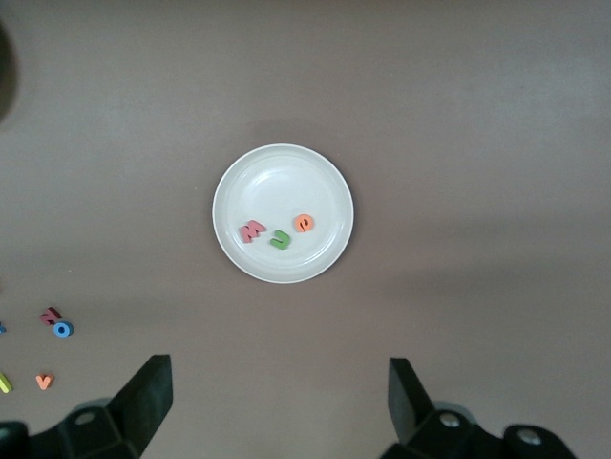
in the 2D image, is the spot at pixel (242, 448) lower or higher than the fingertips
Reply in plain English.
In the 2D image, the spot at pixel (242, 448) appears lower than the fingertips.

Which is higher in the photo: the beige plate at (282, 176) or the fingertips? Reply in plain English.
In the photo, the beige plate at (282, 176) appears higher than the fingertips.

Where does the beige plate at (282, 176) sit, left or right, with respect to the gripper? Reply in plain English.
From what I can see, left.

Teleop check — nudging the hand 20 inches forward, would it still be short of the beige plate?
no

